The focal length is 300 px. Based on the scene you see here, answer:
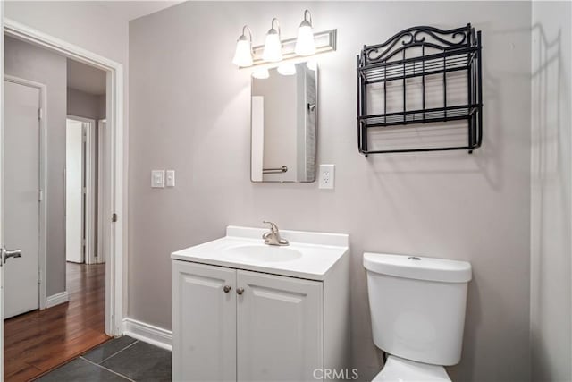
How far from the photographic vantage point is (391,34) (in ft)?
4.71

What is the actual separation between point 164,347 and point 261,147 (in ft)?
4.93

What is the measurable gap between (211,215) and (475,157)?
1444mm

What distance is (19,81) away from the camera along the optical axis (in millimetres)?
2453

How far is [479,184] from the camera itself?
4.27 feet

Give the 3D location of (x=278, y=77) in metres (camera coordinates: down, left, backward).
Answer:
(-0.62, 0.04, -1.63)

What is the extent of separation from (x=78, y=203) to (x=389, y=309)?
4.43m

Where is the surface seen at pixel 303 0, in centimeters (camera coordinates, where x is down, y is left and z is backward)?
(-102, -9, -161)

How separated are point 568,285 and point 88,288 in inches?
151

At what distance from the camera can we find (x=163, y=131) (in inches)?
80.6

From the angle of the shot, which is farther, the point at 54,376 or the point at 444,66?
the point at 54,376

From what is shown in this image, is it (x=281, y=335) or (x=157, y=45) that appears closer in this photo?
(x=281, y=335)

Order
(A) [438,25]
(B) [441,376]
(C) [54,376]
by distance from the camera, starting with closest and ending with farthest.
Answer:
(B) [441,376] → (A) [438,25] → (C) [54,376]

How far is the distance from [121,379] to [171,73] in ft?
6.15

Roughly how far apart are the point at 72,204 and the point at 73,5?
10.6 feet

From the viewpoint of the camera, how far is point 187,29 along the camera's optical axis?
1950 mm

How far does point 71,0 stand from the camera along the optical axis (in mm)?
1819

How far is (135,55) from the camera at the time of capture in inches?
85.0

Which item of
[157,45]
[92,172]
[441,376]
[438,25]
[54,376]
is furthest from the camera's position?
[92,172]

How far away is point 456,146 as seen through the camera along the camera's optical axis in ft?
4.34

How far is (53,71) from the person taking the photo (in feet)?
8.92

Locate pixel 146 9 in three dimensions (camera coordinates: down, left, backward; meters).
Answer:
(-1.23, 0.95, -2.03)

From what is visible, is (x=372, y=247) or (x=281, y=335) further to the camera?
(x=372, y=247)
